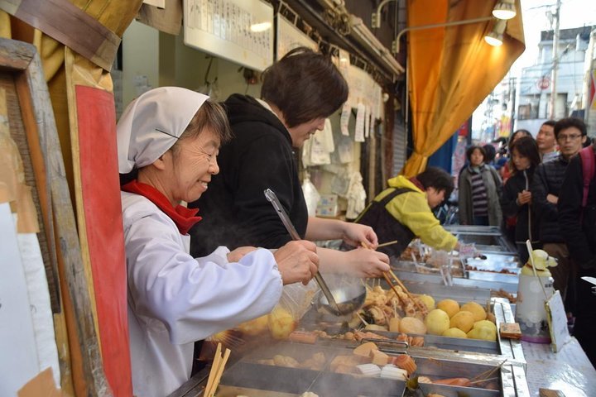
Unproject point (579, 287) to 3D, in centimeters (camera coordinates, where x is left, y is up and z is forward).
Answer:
(-254, -81, 436)

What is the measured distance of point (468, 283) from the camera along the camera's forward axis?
12.6 ft

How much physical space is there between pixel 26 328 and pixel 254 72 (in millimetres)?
4305

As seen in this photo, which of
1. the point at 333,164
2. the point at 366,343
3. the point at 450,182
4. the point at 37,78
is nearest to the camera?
the point at 37,78

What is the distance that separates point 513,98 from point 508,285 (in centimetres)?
1748

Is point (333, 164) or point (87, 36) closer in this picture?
point (87, 36)

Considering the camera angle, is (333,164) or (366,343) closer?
(366,343)

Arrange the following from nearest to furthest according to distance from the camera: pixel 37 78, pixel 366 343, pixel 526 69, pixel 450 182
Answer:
pixel 37 78
pixel 366 343
pixel 450 182
pixel 526 69

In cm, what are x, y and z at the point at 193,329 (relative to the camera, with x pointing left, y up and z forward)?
(28, -36, 131)

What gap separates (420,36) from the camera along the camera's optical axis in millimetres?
8633

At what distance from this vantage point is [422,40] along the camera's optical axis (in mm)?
8641

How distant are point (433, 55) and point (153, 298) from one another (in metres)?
8.28

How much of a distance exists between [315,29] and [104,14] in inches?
183

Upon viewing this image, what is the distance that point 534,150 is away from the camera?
617cm

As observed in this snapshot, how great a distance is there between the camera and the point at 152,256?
1.33 metres

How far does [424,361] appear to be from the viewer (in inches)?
81.7

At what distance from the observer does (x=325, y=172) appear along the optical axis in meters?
7.42

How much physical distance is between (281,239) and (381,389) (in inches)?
30.1

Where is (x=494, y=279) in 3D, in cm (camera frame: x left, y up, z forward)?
(-167, -68, 408)

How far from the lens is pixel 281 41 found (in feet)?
12.8

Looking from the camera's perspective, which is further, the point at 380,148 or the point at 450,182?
the point at 380,148

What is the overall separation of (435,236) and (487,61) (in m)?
4.63

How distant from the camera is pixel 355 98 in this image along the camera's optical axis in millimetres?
6367
